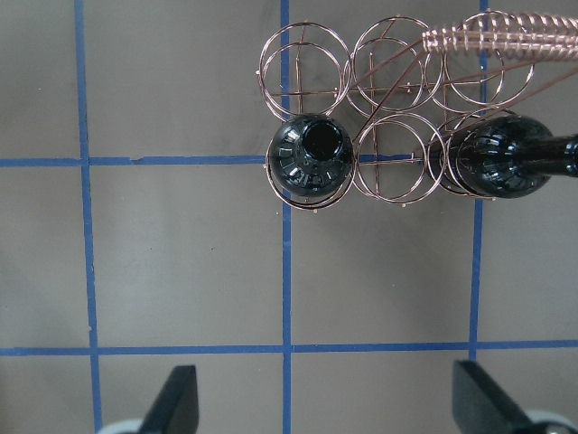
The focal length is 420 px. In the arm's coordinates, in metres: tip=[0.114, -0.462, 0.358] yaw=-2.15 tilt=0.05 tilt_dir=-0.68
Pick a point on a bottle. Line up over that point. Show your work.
Bottle: at (507, 155)
Spot straight below the gripper: (300, 250)
Gap right in the picture ≈ 0.166 m
Gap up in the picture ≈ 0.098 m
Picture right, in the arm's axes = (cos(yaw), sin(yaw)) = (cos(-2.15), sin(-2.15)) = (-0.547, -0.837)
Picture up, in the arm's axes = (-sin(yaw), cos(yaw)) = (0.837, -0.547)
Move = gap right * picture right + gap up * picture up = 0.166 * (-0.547, -0.837) + 0.098 * (0.837, -0.547) = (-0.009, -0.193) m
Goal = tip + move = (0.114, -0.462) + (-0.009, -0.193) = (0.105, -0.655) m
Distance to move = sqrt((-0.009)^2 + (-0.193)^2) = 0.193 m
Lined up before the move (within 0.02 m)? 0.193 >= 0.02, so no
